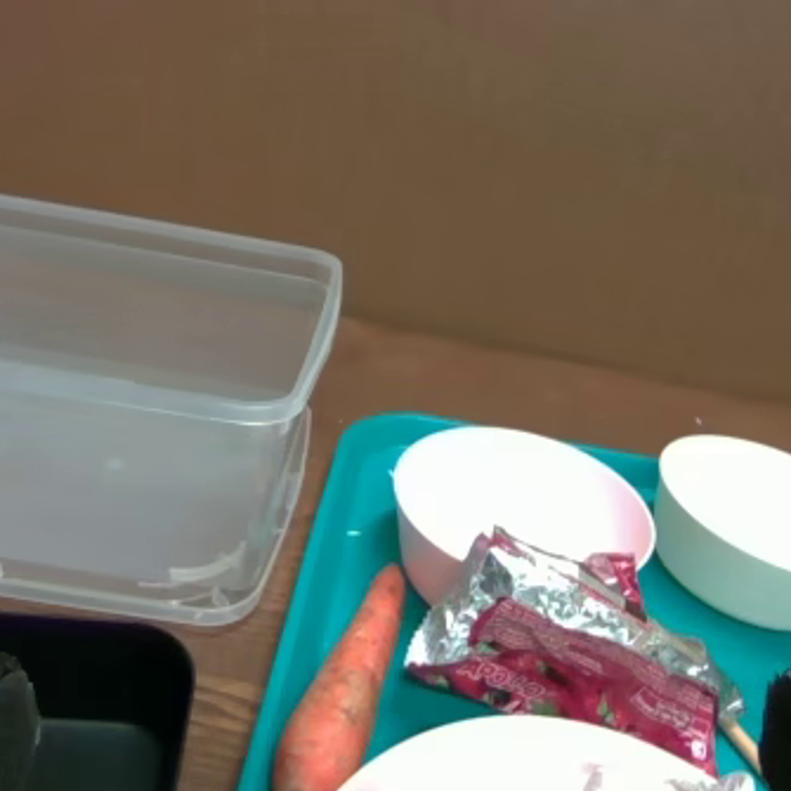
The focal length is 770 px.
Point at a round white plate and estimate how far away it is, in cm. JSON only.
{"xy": [497, 770], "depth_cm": 26.0}
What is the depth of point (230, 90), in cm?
55.3
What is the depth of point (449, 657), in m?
0.273
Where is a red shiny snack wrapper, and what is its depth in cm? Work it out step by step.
Position in the image: (537, 641)
Edge pixels: (448, 598), (728, 683)
Size in pixels = √((728 − 448)² + (683 − 598)²) = 293 px
Physical size ≈ 11.0 cm
Distance = focal length × physical size / size in pixels = 770 × 11.0 / 293 = 28.9 cm
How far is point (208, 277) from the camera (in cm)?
41.7
